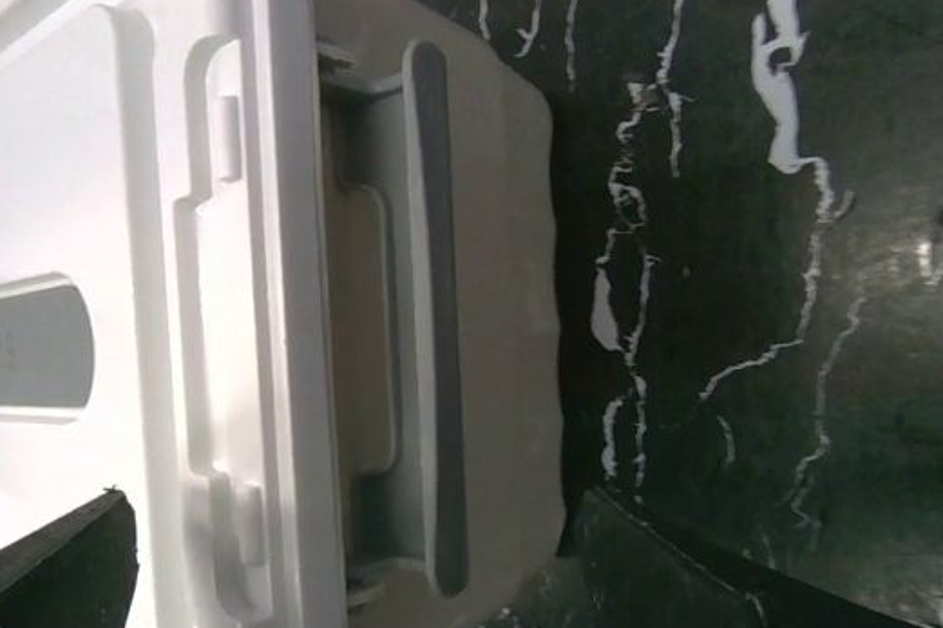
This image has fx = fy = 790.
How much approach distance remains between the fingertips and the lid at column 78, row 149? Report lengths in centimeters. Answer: 8.5 cm.
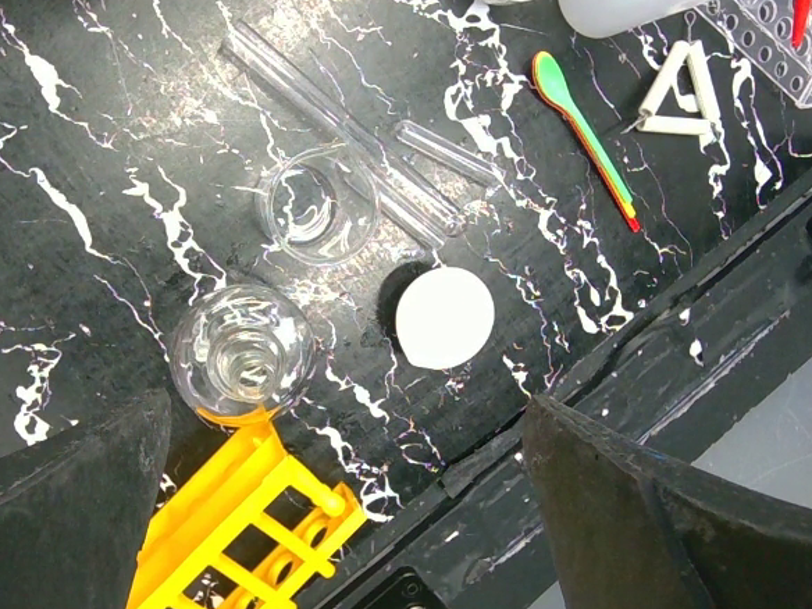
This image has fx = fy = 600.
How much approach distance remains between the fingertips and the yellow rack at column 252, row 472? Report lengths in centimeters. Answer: 6.9 cm.
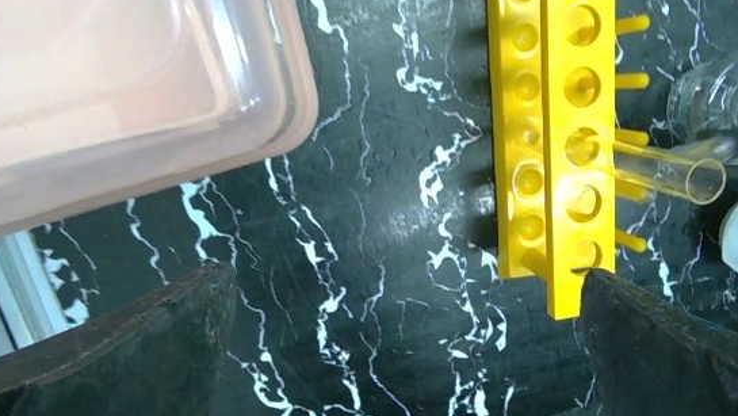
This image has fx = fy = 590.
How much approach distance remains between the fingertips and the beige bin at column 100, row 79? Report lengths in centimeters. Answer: 17.7 cm.
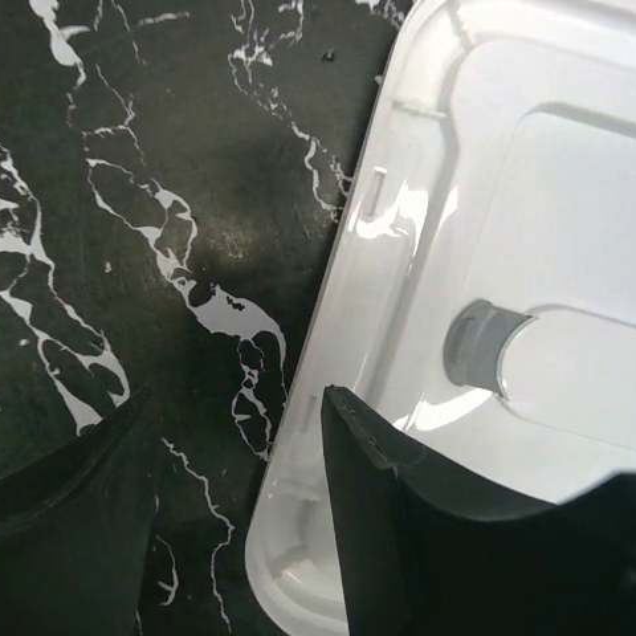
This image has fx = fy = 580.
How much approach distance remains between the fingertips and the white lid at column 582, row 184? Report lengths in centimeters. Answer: 6.1 cm.
